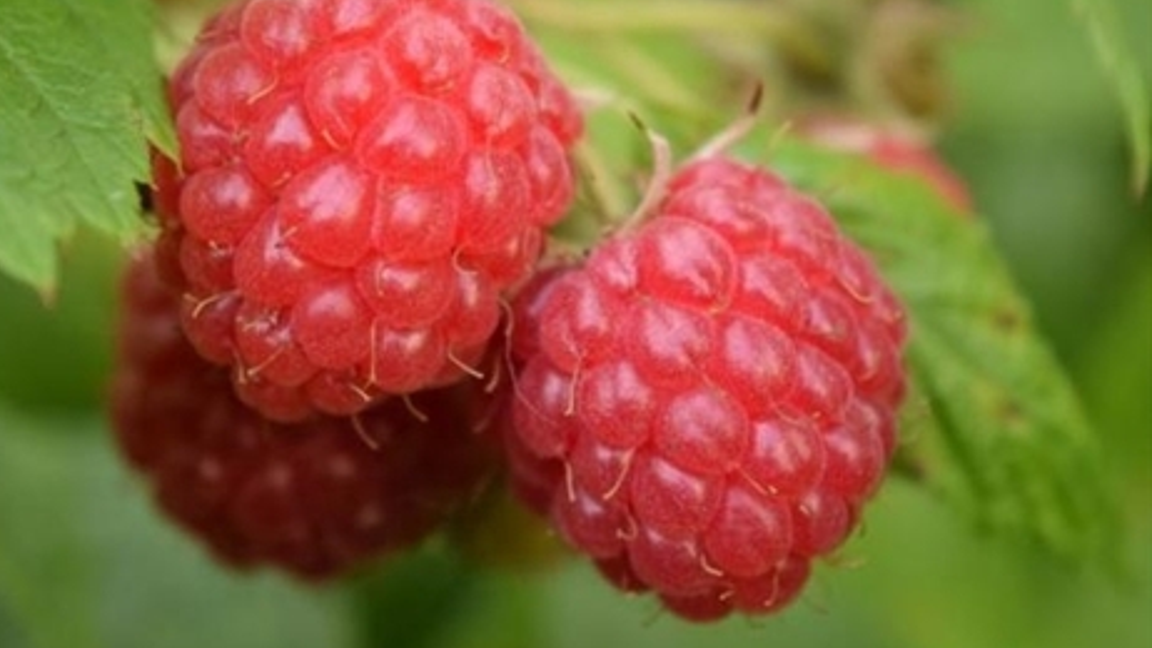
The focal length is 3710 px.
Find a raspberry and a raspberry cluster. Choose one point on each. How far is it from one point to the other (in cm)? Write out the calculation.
Raspberry: pixel (360, 183), depth: about 16.2 cm
Raspberry cluster: pixel (450, 277), depth: about 16.2 cm
Offset across the image: about 0.6 cm
Depth offset = 16.2 - 16.2 = 0.0 cm
Total distance = sqrt(offset across the image^2 + depth offset^2) = sqrt(0.6^2 + 0.0^2) = 0.6 cm
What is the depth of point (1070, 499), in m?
0.193
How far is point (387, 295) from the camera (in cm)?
16.1
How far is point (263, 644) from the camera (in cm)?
24.2
